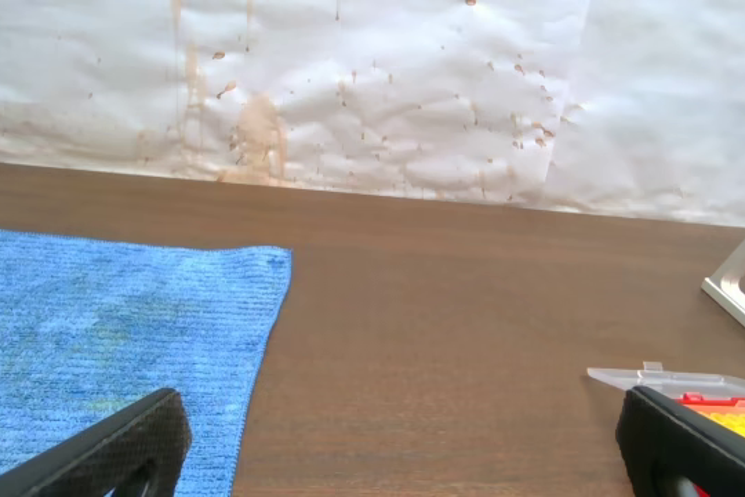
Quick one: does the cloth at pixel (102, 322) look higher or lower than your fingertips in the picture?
The cloth at pixel (102, 322) is higher in the picture.
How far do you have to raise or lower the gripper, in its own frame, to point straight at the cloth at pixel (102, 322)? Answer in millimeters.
You'd move 128 mm down.
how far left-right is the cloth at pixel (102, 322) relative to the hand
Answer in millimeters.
235 mm left, roughly.
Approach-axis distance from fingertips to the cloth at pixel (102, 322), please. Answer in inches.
Approx. 7.7 in.
